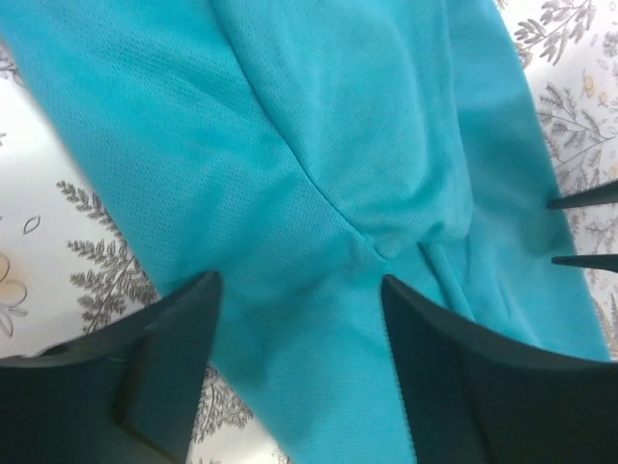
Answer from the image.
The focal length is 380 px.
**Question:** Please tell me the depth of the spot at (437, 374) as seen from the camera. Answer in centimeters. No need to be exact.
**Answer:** 8

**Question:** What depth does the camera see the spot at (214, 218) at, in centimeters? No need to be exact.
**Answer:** 15

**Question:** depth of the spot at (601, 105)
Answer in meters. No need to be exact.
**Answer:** 0.27

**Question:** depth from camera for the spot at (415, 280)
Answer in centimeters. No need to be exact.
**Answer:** 20

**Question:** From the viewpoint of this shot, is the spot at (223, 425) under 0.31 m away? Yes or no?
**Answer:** yes

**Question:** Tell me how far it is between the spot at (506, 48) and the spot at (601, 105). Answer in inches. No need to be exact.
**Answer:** 5

